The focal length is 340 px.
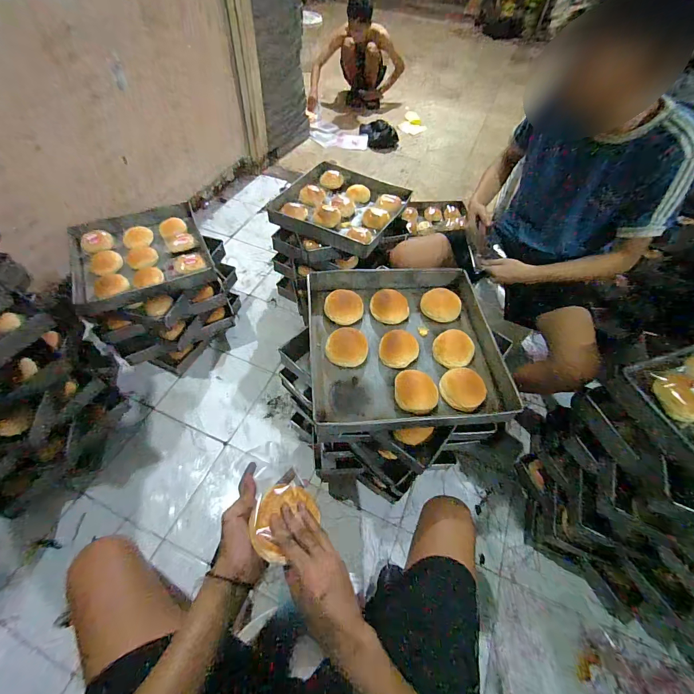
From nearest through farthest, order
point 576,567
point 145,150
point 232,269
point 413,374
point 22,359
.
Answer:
point 413,374
point 22,359
point 576,567
point 232,269
point 145,150

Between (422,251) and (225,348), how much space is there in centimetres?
89.2

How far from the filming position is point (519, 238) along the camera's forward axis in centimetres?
113.4

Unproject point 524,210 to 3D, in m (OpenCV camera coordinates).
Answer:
(0.572, -0.439, 1.104)

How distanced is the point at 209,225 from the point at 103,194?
552 mm

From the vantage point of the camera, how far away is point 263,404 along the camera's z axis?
1285mm

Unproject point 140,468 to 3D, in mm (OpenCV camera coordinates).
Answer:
(-702, 413, 1164)

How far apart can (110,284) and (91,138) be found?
0.699 meters

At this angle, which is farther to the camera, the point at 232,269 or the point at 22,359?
the point at 232,269

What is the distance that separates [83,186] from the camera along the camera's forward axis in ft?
4.681

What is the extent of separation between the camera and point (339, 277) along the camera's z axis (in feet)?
2.972

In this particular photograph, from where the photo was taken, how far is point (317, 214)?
4.235ft

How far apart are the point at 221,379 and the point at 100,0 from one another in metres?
1.447

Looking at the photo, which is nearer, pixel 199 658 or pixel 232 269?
pixel 199 658

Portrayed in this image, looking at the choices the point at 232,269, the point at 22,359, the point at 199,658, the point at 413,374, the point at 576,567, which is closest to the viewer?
the point at 199,658

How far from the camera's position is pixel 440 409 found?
741 mm

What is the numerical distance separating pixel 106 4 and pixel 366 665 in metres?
2.055

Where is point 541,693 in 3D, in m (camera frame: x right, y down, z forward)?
(0.505, 0.897, 0.889)

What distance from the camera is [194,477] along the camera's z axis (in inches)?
44.55

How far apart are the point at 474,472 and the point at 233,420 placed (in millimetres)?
868

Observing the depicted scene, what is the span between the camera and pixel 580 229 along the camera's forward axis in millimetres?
980

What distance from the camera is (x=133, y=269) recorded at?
1197mm
